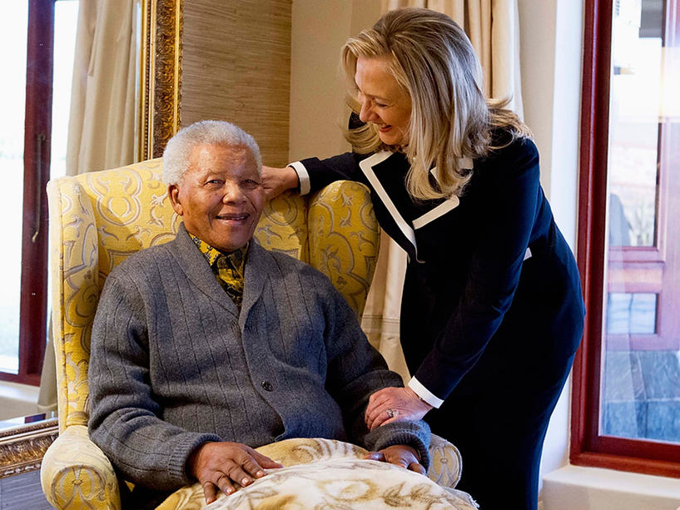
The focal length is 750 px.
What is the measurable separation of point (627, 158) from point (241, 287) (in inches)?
66.6

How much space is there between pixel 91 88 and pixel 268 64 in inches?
37.5

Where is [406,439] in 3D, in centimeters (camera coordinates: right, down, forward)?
(14, 38, 153)

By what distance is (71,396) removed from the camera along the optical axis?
5.36ft

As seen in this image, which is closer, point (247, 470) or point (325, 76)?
point (247, 470)

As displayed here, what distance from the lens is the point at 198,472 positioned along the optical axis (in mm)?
1344

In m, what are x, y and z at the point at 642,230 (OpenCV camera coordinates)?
(1.11, -0.09, 2.74)

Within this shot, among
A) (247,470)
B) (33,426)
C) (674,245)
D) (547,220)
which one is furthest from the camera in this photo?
(674,245)

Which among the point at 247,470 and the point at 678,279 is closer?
the point at 247,470

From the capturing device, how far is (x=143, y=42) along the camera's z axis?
2517 mm

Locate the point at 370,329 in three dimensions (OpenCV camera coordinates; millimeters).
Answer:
(115, 277, 2804)

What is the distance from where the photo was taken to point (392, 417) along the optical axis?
62.3 inches

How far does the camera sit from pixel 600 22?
2.72 meters

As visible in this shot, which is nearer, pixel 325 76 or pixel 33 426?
pixel 33 426

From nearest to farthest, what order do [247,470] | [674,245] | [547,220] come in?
1. [247,470]
2. [547,220]
3. [674,245]

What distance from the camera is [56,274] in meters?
1.63

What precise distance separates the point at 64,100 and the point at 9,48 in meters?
0.20

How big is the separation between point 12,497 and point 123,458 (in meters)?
1.00

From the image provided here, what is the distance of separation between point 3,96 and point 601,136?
79.1 inches

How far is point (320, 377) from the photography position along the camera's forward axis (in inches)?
66.7

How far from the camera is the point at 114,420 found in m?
1.43

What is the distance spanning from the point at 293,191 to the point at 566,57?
121 centimetres

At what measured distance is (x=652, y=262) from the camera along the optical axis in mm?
2734
